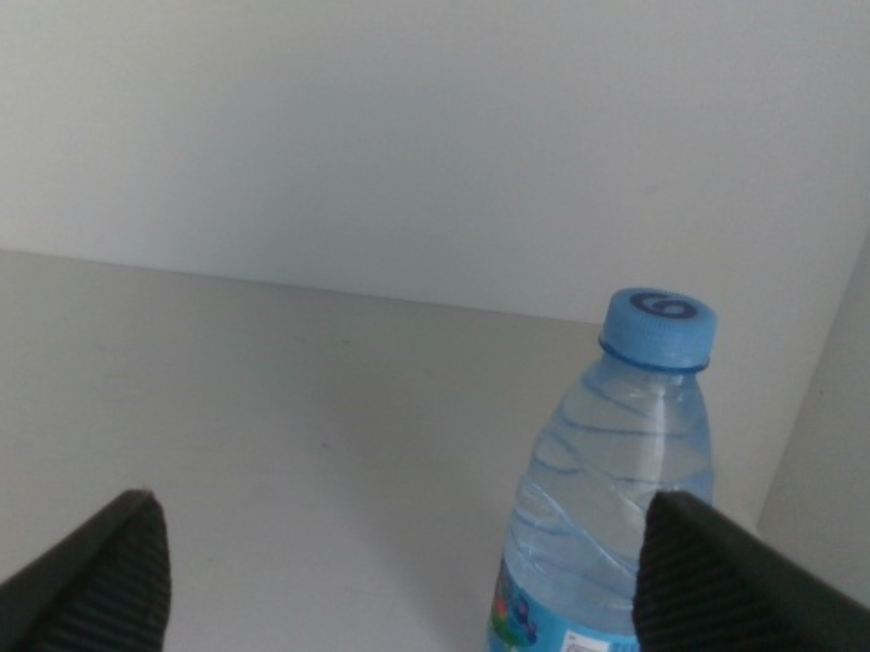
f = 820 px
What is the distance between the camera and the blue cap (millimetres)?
About 231 mm from the camera.
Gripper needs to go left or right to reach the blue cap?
Right, that's it.
